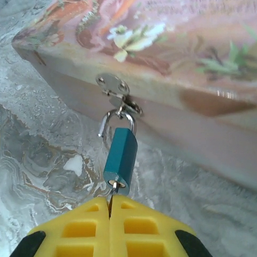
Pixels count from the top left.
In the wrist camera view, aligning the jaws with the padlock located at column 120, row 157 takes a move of 5 millimeters to the right and 19 millimeters up.
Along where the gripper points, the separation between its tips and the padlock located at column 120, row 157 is 12 millimeters.
